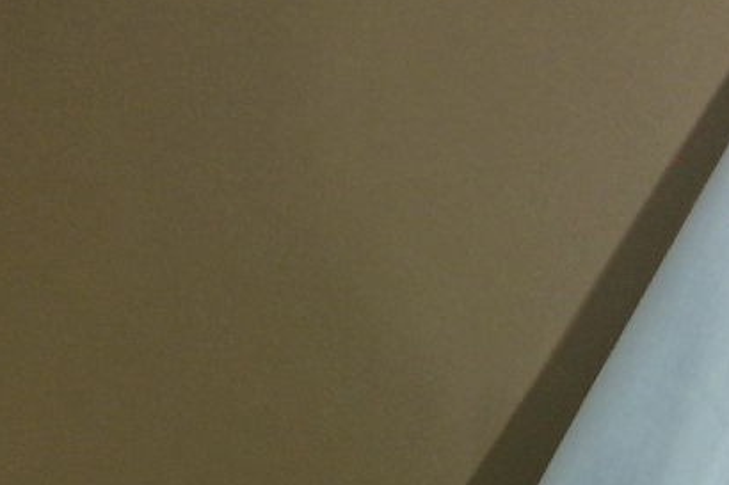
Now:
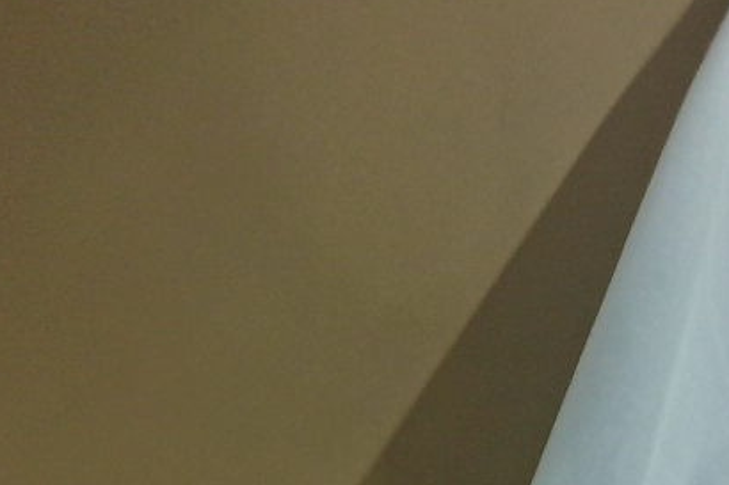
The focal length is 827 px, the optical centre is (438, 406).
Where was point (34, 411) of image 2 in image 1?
out of view
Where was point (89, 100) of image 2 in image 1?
out of view
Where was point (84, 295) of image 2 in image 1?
out of view
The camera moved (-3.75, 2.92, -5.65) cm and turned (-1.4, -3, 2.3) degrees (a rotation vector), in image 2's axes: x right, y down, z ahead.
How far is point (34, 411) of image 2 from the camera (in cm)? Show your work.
Same point in image 1: out of view, so can't triangulate
Estimated depth ~ 21.8 cm
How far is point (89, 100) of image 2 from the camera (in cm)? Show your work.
Same point in image 1: out of view, so can't triangulate
Estimated depth ~ 21.7 cm
